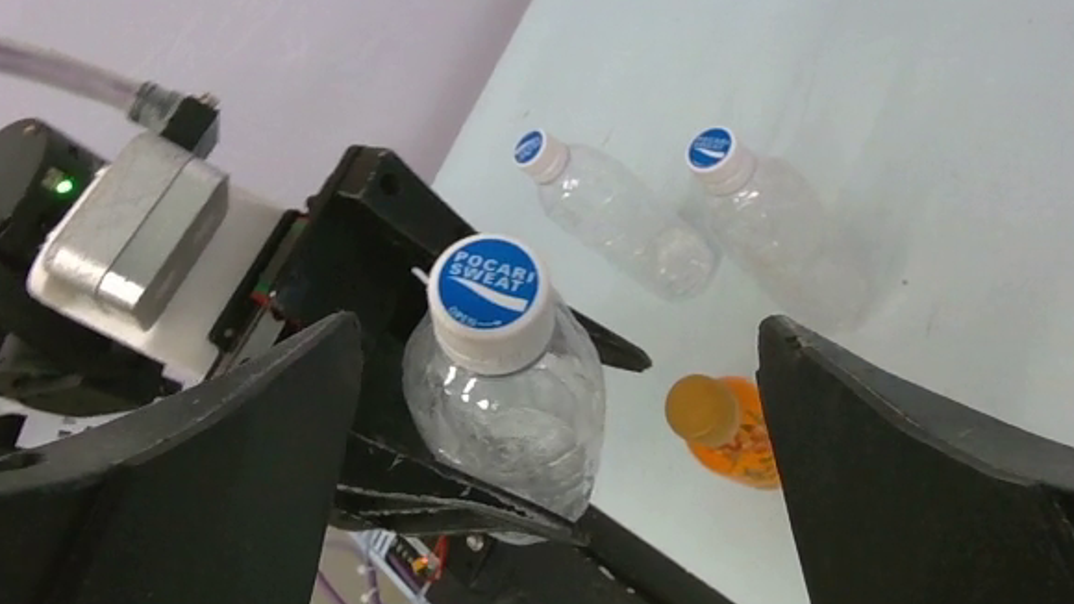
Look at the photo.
Suppose the orange bottle at pixel <715, 414> gets carried past the cap at pixel <489, 293> to its far side. Would it go right or left across the image?
Answer:
left
Suppose the cap at pixel <489, 293> and the orange bottle at pixel <715, 414> switched positions. On which side of the cap at pixel <489, 293> would the orange bottle at pixel <715, 414> then be, right or left?
Answer:
left
Assuming the orange bottle at pixel <715, 414> and the cap at pixel <489, 293> were identical in real size, which would cover more pixels, the cap at pixel <489, 293> or the orange bottle at pixel <715, 414>?
Answer:
the cap
If this were one lens of a stereo pair, which would show the smaller disparity between left and right images: the cap at pixel <489, 293> or the orange bottle at pixel <715, 414>?
Answer:
the orange bottle
